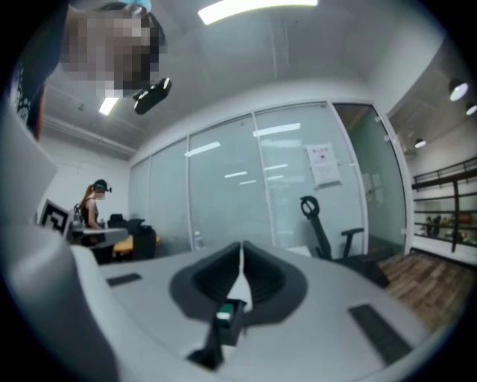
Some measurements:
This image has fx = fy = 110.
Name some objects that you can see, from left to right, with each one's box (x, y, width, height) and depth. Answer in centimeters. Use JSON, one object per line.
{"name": "ceiling light", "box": [185, 142, 36, 15], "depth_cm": 153.3}
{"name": "clear plastic bottle", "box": [193, 231, 11, 19], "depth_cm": 76.2}
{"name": "ceiling light", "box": [253, 123, 47, 14], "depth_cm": 131.4}
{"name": "white paper notice", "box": [306, 143, 29, 22], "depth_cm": 109.8}
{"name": "white paper notice", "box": [312, 160, 29, 27], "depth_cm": 105.8}

